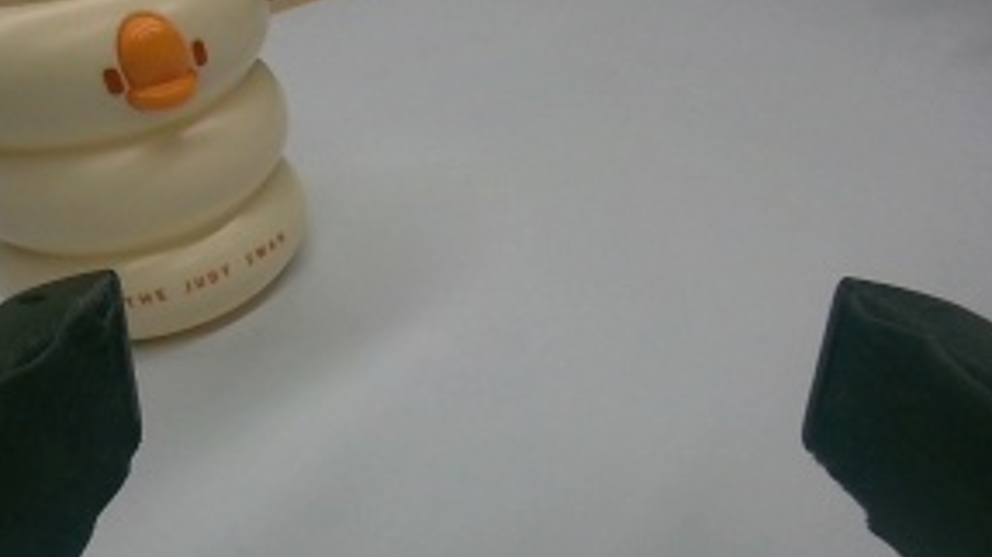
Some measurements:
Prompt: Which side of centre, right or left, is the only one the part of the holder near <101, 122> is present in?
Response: Left

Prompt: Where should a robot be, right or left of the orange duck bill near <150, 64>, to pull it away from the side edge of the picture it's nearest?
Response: Right

